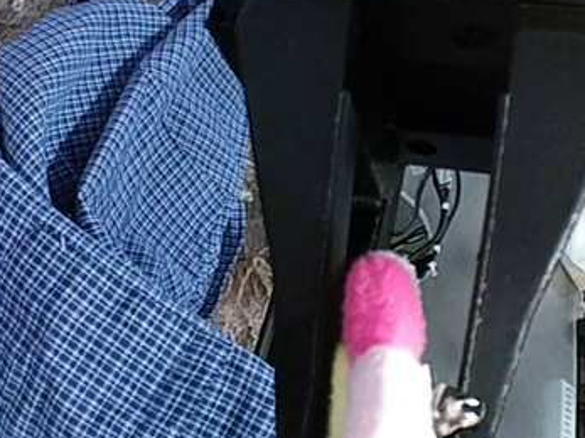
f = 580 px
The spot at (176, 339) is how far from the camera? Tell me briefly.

Depth: 0.259m.

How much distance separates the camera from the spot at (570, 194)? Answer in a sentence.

The spot at (570, 194) sits about 0.077m away.

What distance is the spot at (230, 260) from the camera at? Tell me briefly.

About 0.440m.

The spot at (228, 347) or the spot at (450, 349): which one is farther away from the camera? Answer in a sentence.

The spot at (450, 349) is deeper.

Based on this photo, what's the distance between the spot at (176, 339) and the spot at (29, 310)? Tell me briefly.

roughly 0.070m

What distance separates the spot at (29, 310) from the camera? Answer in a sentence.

I'd say 0.248m.

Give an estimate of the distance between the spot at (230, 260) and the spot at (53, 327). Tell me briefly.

Roughly 0.206m in a straight line.

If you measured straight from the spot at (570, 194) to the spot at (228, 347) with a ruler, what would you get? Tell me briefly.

Around 0.209m.

